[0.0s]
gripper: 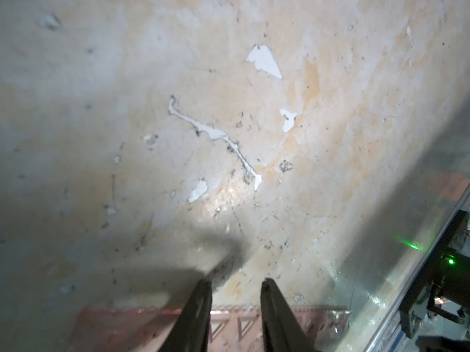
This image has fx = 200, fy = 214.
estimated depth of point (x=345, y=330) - 0.193 m
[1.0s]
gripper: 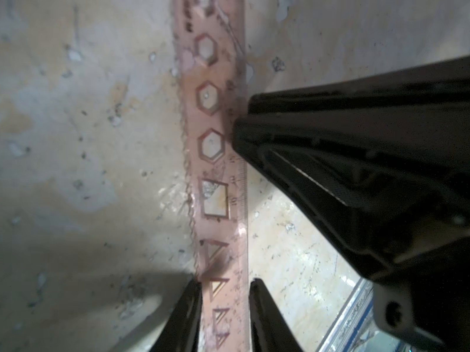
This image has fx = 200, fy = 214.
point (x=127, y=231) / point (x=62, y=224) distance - 0.019 m
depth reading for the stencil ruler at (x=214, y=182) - 0.089 m
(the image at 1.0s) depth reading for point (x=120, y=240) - 0.071 m
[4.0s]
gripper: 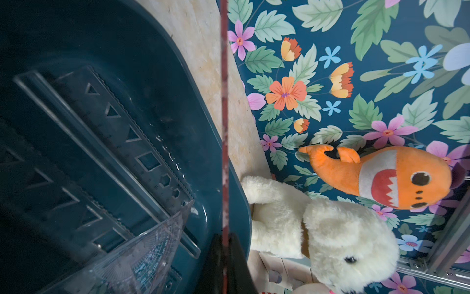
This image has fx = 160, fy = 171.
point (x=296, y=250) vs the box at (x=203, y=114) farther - point (x=296, y=250)
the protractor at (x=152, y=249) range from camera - 0.153 m
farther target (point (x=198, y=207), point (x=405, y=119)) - point (x=405, y=119)
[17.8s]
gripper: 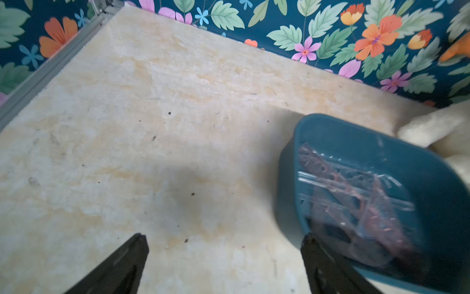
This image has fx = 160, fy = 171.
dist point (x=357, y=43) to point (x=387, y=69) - 0.109 m
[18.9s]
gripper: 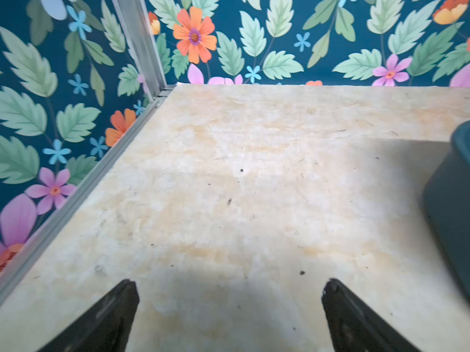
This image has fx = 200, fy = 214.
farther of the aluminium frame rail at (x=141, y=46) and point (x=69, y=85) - the aluminium frame rail at (x=141, y=46)
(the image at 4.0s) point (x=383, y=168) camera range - 0.291 m
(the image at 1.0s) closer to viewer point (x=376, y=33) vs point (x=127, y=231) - point (x=127, y=231)
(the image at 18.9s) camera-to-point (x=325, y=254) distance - 0.170 m
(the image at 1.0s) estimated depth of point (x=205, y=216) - 0.090 m
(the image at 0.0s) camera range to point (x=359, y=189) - 0.155 m
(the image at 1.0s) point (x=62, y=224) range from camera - 0.060 m
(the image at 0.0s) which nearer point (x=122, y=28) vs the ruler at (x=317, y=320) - point (x=122, y=28)
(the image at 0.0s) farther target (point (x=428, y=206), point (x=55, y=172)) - point (x=428, y=206)
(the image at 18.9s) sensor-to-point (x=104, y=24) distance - 0.335 m
